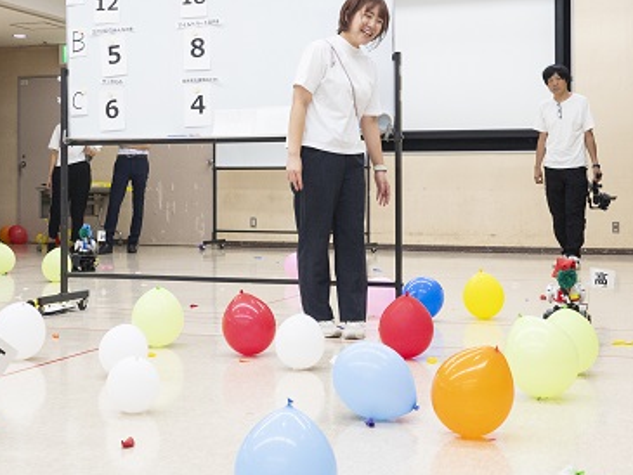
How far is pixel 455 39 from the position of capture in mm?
10781

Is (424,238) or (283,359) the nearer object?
(283,359)

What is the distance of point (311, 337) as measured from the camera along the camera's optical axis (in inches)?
131

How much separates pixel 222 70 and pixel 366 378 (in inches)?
101

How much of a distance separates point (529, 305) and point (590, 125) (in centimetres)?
130

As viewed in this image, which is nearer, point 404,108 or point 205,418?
point 205,418

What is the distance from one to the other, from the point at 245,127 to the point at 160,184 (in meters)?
7.77

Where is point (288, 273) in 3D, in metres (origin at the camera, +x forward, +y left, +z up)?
(6.69, 0.20, -0.24)

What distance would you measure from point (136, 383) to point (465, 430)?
890 millimetres

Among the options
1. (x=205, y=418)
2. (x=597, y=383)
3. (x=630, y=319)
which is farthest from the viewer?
(x=630, y=319)

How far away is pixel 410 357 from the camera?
3620mm

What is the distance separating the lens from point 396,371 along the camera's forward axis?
2.58 m

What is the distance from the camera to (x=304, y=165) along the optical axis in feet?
13.1

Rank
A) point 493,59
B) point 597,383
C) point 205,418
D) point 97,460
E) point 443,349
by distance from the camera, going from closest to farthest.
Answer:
point 97,460
point 205,418
point 597,383
point 443,349
point 493,59

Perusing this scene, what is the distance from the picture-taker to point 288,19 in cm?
466

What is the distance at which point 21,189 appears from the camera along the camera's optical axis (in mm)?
13270

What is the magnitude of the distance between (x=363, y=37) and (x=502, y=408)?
200cm

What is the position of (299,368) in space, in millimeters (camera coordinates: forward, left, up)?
(3408, 64, -460)

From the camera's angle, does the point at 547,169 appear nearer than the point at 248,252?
Yes

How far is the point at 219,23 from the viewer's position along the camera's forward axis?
4731 mm

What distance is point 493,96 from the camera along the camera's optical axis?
10707 millimetres

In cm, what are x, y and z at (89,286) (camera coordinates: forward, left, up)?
(652, 157, -34)

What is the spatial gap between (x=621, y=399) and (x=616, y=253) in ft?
25.4
